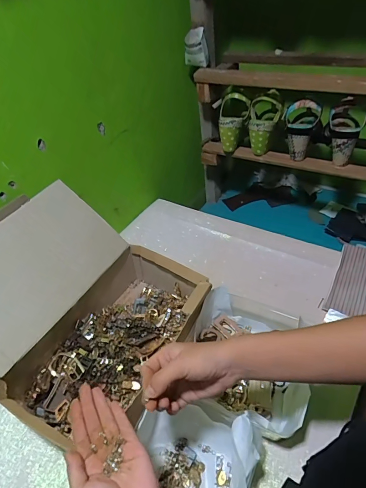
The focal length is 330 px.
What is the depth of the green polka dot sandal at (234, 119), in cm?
85.7
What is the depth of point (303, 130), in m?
0.751
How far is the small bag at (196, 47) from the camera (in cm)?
82.8
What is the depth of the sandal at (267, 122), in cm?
82.9
